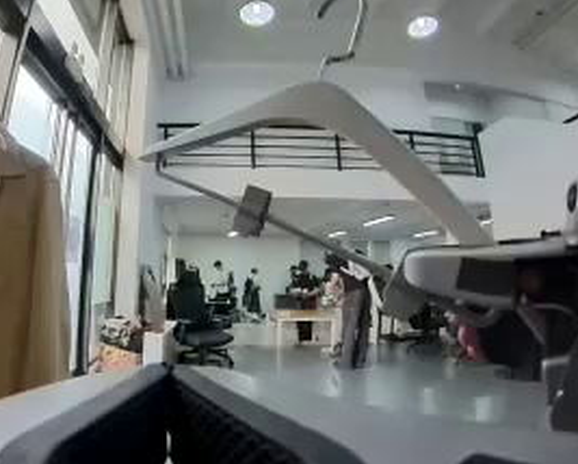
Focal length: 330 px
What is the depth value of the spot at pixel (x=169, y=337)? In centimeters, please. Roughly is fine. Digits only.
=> 304
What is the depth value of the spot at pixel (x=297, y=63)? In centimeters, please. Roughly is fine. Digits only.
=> 550
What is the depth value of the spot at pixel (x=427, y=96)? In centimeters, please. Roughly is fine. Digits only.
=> 607
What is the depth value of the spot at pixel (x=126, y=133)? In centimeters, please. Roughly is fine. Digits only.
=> 370
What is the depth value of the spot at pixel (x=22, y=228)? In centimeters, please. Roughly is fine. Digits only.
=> 48
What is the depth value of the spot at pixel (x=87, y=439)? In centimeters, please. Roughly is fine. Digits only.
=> 6
